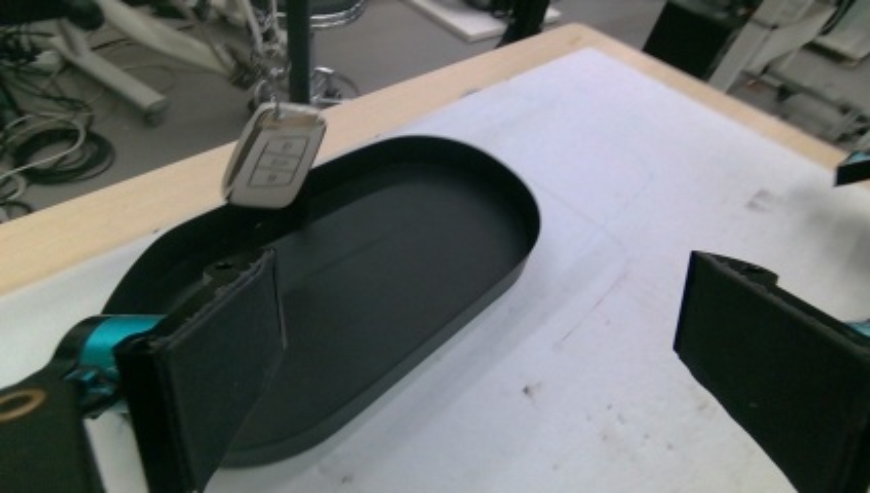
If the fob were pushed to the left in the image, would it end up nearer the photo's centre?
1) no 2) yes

1) no

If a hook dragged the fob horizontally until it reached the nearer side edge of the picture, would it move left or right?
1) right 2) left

2) left

